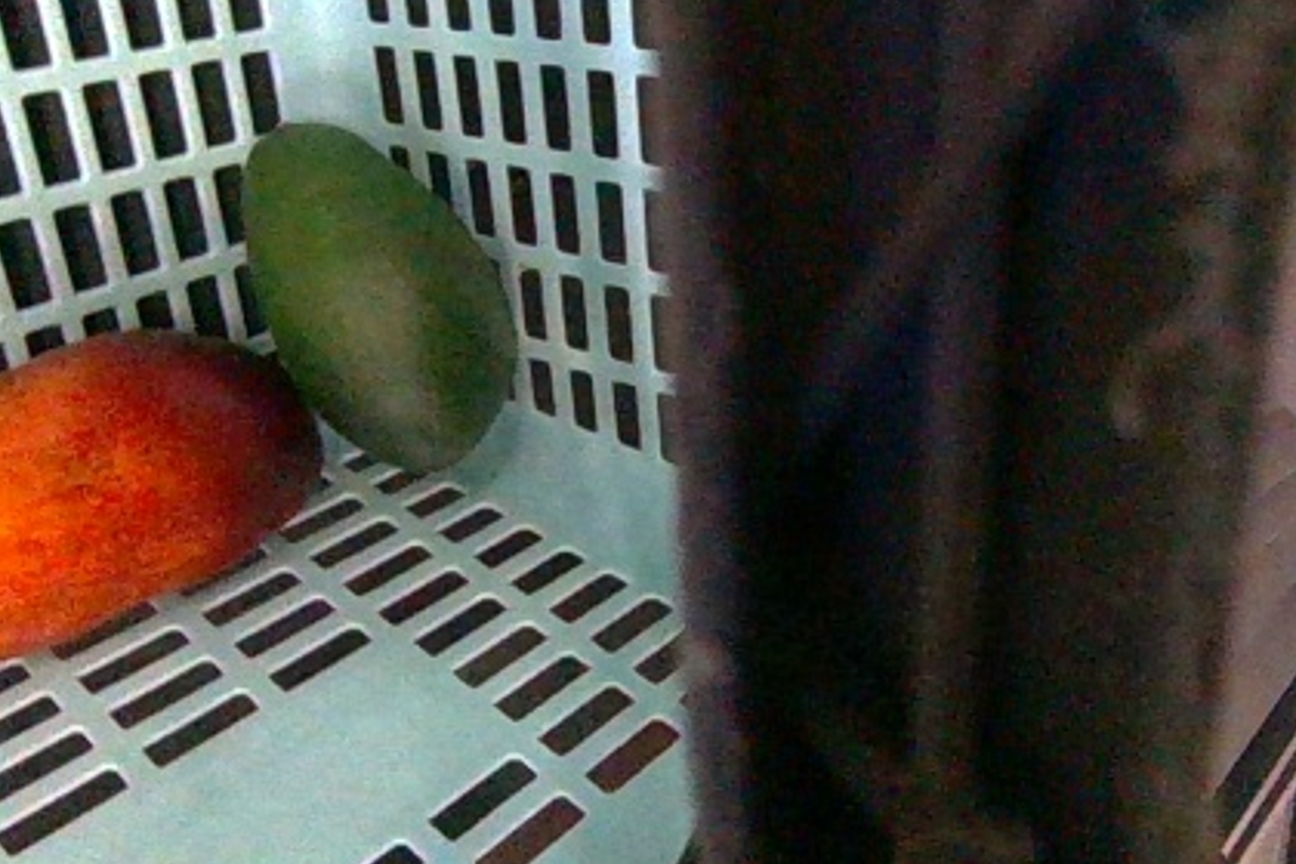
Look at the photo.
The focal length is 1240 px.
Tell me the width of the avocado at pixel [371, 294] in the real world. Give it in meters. 0.056 m.
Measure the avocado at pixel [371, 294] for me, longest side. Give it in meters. 0.087 m.
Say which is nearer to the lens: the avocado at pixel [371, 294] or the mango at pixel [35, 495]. The mango.
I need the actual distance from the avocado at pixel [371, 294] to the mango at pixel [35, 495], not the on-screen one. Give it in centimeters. 8.3 cm.
